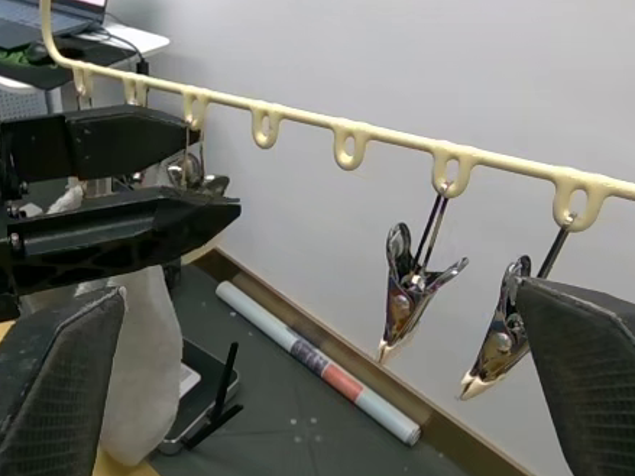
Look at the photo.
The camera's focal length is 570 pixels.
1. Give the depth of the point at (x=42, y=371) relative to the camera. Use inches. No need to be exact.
3 inches
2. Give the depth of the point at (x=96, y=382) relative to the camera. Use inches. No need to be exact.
3 inches
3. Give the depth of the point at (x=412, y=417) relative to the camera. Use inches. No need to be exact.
47 inches
